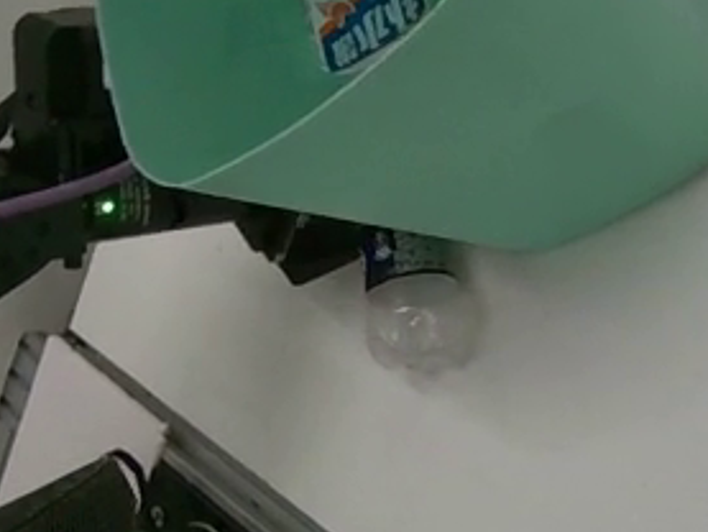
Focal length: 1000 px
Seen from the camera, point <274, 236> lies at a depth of 64.1 cm.
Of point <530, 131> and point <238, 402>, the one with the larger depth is point <238, 402>.
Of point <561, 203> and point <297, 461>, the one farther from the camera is point <297, 461>.
